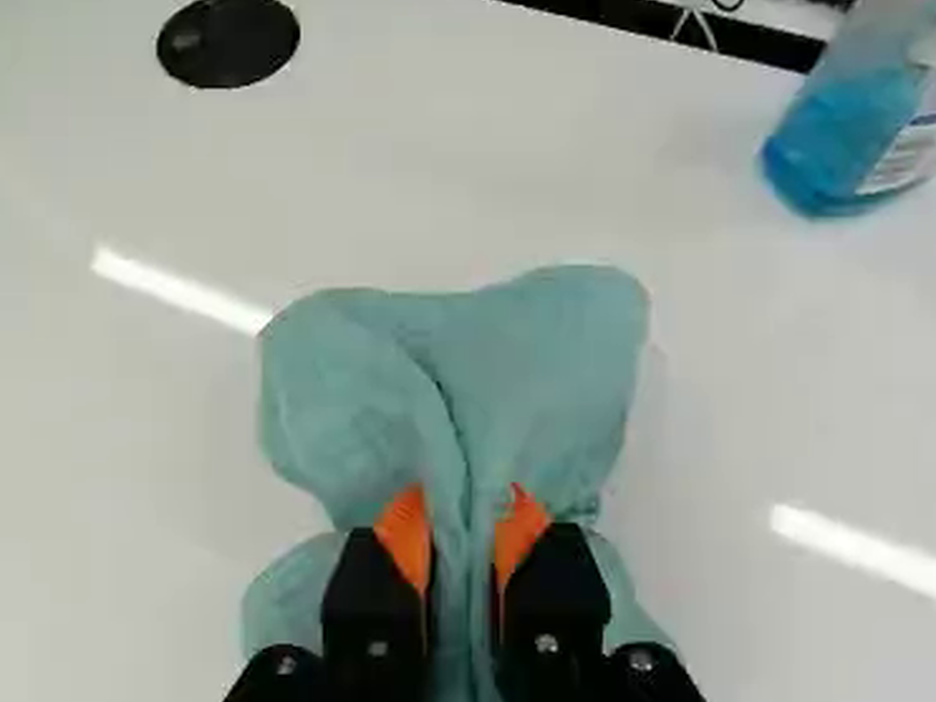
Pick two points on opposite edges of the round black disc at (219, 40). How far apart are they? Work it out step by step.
Actual span ~ 9.1 cm
Endpoints: (157, 40), (298, 40)
Span in the image = 298 - 157 = 141 px
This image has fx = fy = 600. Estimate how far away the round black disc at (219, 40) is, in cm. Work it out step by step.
Distance = focal length * actual span / span in the image = 600 * 9.1 / 141 = 38.7 cm
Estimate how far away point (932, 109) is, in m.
0.258
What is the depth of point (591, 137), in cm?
34.8
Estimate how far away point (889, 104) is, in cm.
26.2
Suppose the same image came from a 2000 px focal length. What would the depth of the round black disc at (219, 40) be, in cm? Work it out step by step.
Distance = focal length * actual span / span in the image = 2000 * 9.1 / 141 = 129.1 cm
